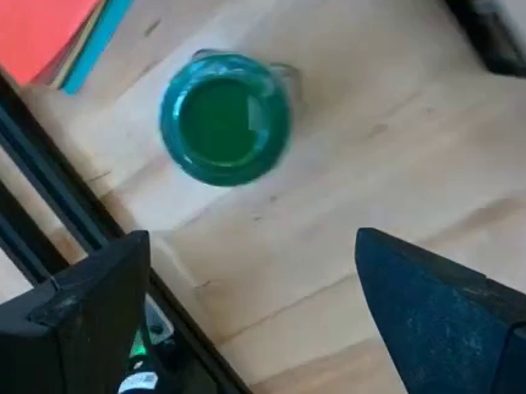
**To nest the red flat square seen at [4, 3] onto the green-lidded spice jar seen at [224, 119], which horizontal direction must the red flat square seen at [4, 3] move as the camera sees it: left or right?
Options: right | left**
right

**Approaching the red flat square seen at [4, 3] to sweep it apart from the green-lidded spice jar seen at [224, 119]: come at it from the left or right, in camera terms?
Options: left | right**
right

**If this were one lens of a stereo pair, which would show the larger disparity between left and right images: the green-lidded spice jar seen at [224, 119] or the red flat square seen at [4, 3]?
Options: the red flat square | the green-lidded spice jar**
the green-lidded spice jar

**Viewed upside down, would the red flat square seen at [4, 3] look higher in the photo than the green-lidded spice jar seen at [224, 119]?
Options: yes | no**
no

